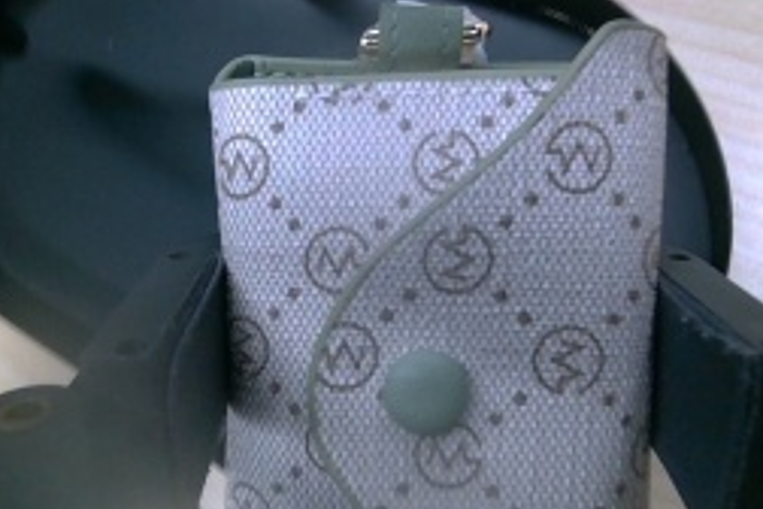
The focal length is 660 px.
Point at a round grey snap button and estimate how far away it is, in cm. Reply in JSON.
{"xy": [425, 389], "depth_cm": 7.8}
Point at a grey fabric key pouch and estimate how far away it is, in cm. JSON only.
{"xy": [440, 319], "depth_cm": 7.9}
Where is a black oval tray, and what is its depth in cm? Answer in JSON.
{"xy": [28, 153], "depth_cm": 26.2}
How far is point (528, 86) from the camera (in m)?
0.076
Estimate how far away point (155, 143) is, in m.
0.235
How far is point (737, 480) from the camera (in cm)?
6.9
